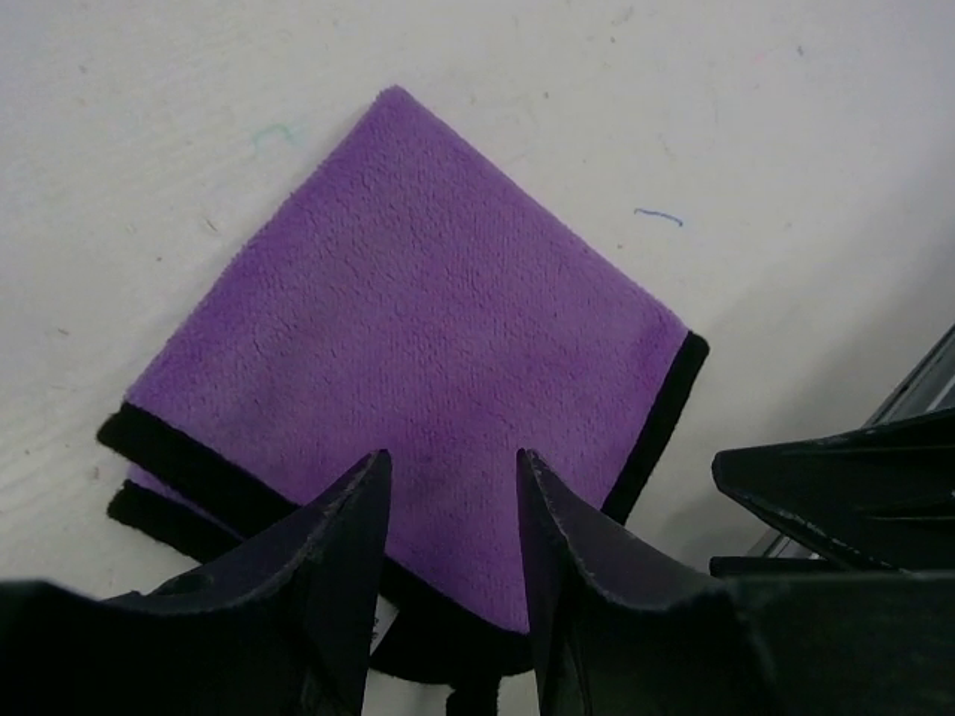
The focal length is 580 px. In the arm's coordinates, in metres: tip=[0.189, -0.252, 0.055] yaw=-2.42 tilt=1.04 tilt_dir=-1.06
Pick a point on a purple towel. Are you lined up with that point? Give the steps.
Purple towel: pixel (412, 312)
Going straight down, the gripper lands at: (421, 458)
Error right in the picture ≈ -0.003 m
Error up in the picture ≈ 0.047 m
Picture right, in the arm's axes = (cos(yaw), sin(yaw)) = (cos(-2.42), sin(-2.42)) = (-0.751, -0.661)
Picture up, in the arm's axes = (-sin(yaw), cos(yaw)) = (0.661, -0.751)
Move = error right × picture right + error up × picture up = -0.003 × (-0.751, -0.661) + 0.047 × (0.661, -0.751) = (0.033, -0.033) m
New position = tip + move = (0.189, -0.252) + (0.033, -0.033) = (0.222, -0.285) m
Distance to move = √(0.033² + (-0.033)²) = 0.047 m
Lined up (within 0.02 m)? 0.047 ≥ 0.02, so no
